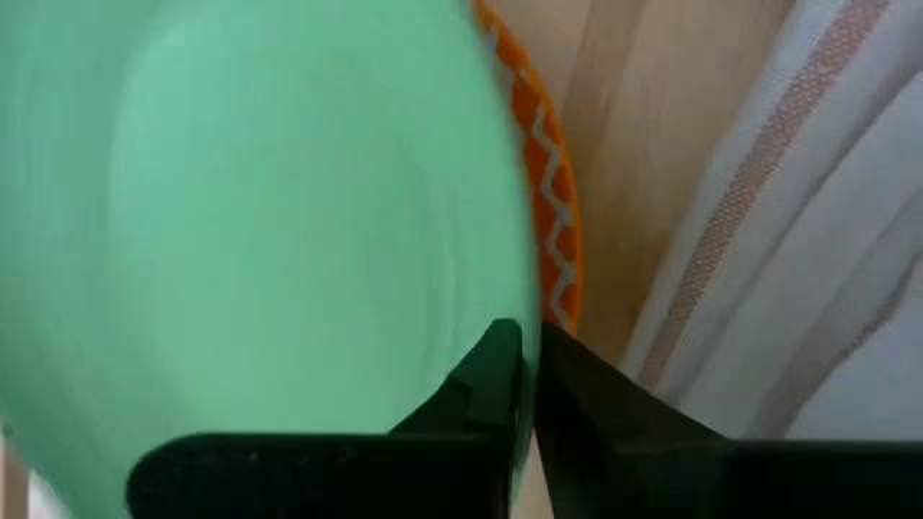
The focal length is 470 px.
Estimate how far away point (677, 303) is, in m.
0.12
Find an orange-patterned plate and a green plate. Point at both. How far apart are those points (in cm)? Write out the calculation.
Orange-patterned plate: at (555, 216), depth: about 13.2 cm
Green plate: at (260, 216), depth: about 16.5 cm
Difference in the image plane: about 9.8 cm
Depth difference = 16.5 - 13.2 = 3.3 cm
Distance = sqrt(difference in the image plane^2 + depth difference^2) = sqrt(9.8^2 + 3.3^2) = 10.3 cm
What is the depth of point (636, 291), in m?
0.14
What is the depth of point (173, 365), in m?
0.19
